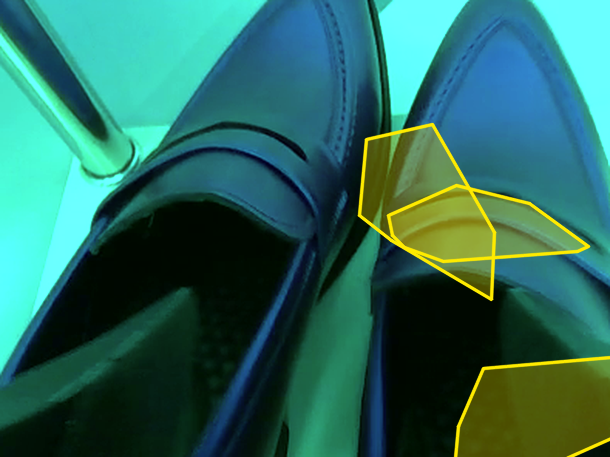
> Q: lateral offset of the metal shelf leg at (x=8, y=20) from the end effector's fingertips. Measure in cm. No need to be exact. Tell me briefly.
Approximately 12 cm to the left.
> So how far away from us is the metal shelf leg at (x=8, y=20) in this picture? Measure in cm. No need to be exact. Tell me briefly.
The metal shelf leg at (x=8, y=20) sits about 21 cm away.
